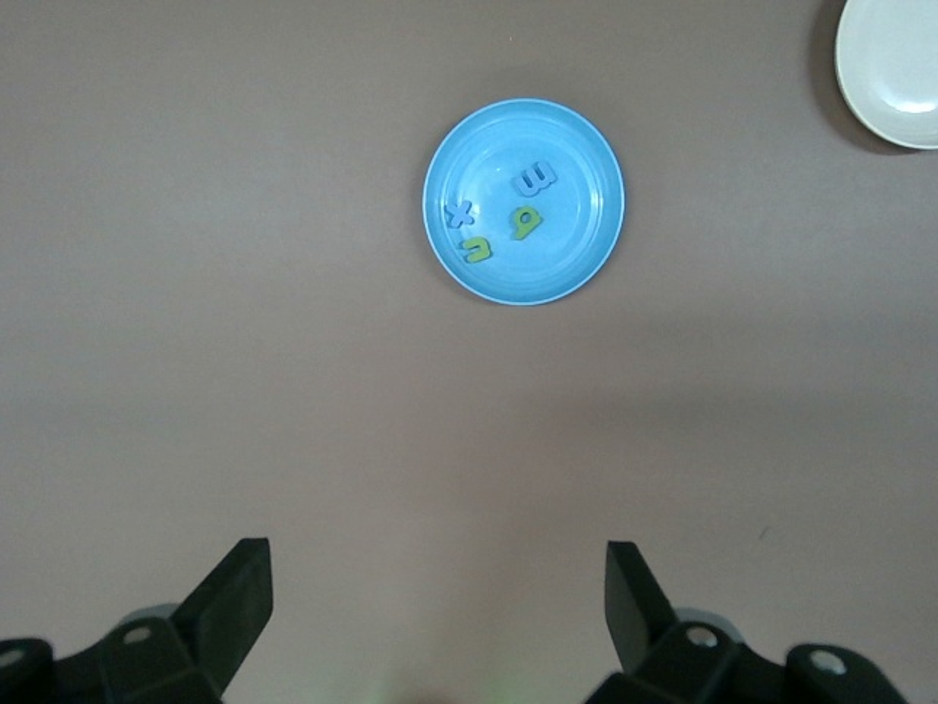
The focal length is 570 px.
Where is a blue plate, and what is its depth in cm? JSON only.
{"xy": [578, 242], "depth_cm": 58.1}
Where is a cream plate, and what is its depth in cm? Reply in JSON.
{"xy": [894, 66], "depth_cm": 54.9}
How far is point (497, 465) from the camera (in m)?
0.64
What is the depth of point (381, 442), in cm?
63.2
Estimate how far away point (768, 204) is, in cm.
58.2
